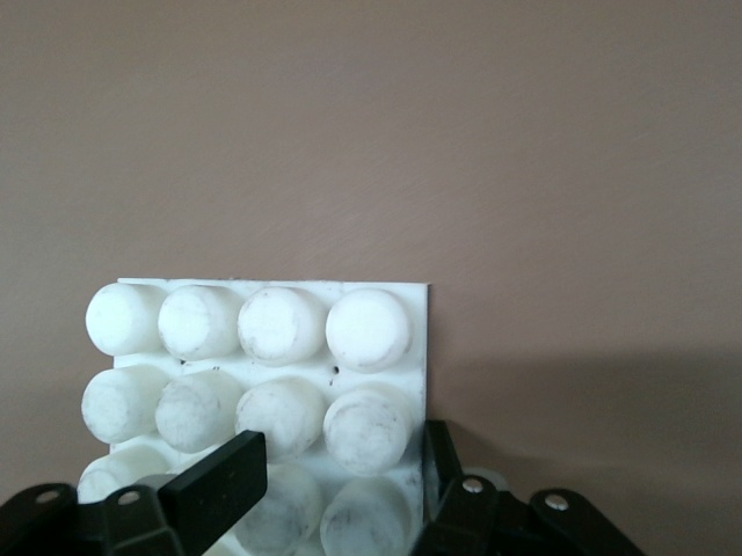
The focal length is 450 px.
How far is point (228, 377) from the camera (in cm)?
16.9
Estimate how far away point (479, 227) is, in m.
0.159
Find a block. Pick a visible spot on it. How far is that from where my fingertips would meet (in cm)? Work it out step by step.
Where the fingertips would meet: at (344, 443), depth ≈ 16.4 cm
Block: at (313, 365), depth ≈ 16.3 cm
Forward = object depth − fingertip depth = 16.3 − 16.4 = -0.1 cm
Right of the fingertips ≈ -1.1 cm
Down from the fingertips ≈ -2.9 cm
Distance = √(forward² + right² + down²) = √((-0.1)² + (-1.1)² + (-2.9)²) = 3.1 cm
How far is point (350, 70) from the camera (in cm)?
17.5
